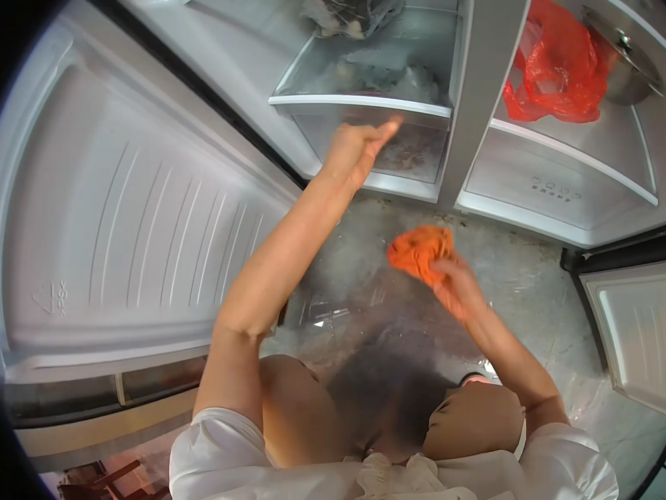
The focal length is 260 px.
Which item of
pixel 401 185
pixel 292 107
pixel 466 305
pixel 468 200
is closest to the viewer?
pixel 466 305

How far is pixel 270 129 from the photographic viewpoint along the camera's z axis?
1.484 ft

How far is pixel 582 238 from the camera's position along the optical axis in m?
0.400

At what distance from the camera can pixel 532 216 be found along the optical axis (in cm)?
45.7

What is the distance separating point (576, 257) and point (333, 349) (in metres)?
0.712

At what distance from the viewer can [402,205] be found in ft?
2.120

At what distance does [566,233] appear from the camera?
0.415m

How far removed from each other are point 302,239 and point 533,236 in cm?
60.3

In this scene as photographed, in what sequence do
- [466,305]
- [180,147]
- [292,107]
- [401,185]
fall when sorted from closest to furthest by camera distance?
1. [180,147]
2. [466,305]
3. [292,107]
4. [401,185]

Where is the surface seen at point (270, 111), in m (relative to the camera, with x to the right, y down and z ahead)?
(-0.121, -0.251, 0.408)

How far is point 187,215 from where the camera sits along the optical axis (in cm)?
31.8

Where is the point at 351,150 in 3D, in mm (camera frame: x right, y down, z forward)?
(20, -125, 301)

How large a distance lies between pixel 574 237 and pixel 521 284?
7.51 inches

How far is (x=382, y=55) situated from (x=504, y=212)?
1.368 feet

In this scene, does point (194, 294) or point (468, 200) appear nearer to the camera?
point (194, 294)

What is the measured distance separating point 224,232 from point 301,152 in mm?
245

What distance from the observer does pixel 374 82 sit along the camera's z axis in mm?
346

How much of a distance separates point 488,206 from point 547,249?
0.801 ft

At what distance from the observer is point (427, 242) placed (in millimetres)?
375

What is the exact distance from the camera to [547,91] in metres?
0.176

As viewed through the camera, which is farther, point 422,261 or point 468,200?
point 468,200

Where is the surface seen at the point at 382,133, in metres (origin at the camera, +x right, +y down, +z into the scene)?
(0.070, -0.177, 0.351)

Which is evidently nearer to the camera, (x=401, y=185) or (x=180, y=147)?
(x=180, y=147)
